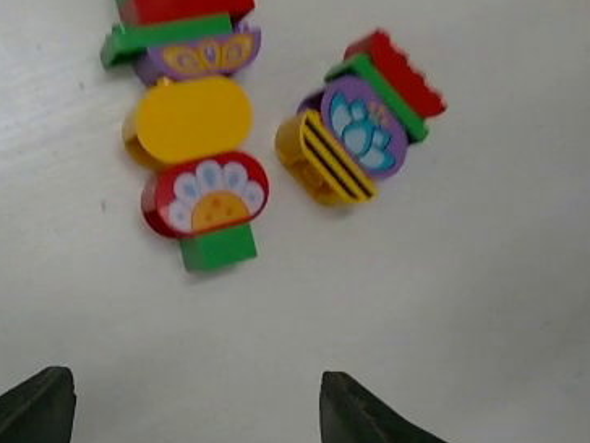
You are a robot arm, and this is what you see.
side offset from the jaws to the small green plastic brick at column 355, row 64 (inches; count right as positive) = +3.2
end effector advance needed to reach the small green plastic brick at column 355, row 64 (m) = 0.252
